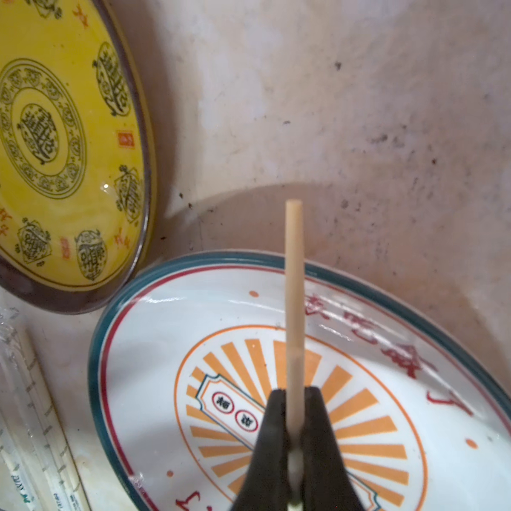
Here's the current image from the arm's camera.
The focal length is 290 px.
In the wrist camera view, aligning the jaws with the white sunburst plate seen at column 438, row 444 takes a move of 2.2 in to the right and 0.9 in down.
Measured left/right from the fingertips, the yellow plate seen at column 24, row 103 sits 4.9 in to the left.
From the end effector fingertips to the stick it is 0.9 in.
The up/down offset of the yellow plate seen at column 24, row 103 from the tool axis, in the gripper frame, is 3.4 in up.
